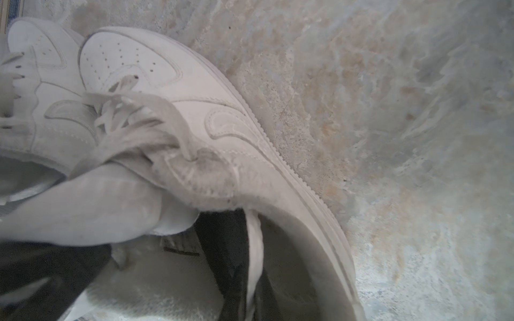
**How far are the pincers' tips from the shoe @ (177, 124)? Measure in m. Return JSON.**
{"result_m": 0.079}

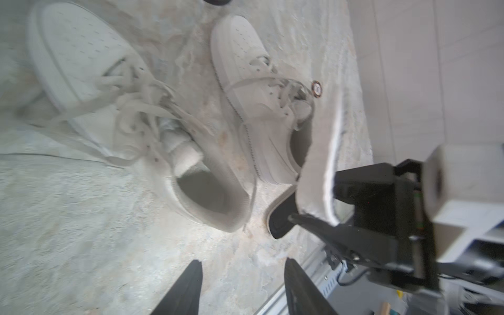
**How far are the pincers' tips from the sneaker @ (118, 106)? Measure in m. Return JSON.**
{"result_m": 0.173}

